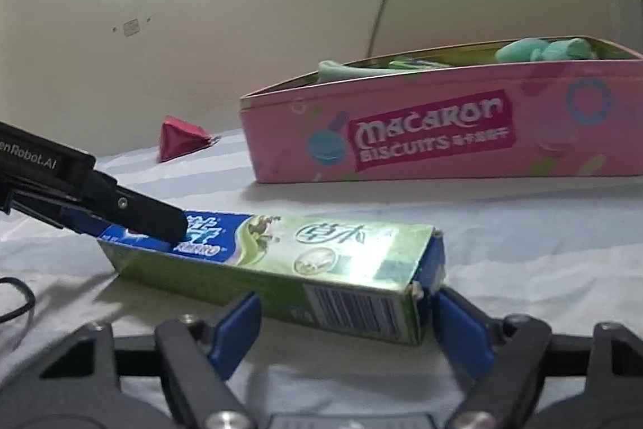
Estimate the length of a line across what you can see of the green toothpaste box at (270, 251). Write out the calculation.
True size ≈ 4.2 cm
Edge pixels: (267, 316), (273, 215)
Size in pixels = sqrt((273 - 267)^2 + (316 - 215)^2) = 101 px
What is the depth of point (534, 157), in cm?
24.2
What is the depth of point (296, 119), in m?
0.299
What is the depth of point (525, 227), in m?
0.198
